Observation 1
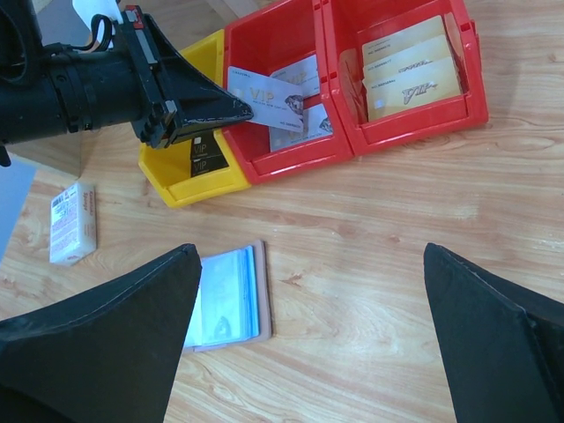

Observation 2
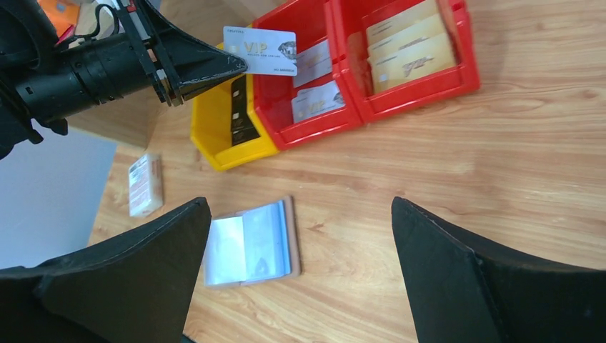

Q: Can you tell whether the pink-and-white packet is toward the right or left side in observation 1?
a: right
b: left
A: b: left
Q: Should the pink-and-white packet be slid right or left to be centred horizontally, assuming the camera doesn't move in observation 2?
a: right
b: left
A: a: right
